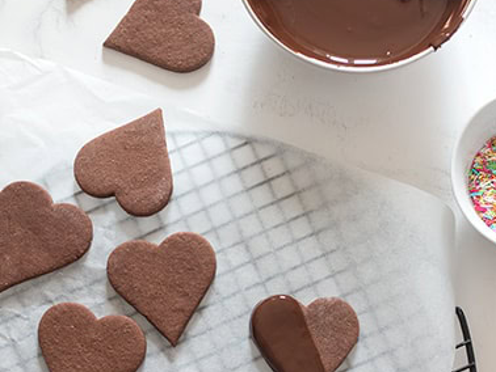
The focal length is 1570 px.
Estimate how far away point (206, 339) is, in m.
0.885
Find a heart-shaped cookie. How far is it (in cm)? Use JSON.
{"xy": [88, 353], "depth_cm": 88.1}
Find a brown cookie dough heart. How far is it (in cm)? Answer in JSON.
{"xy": [305, 341], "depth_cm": 88.0}
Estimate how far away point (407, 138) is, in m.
0.917
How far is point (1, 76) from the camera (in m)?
0.896
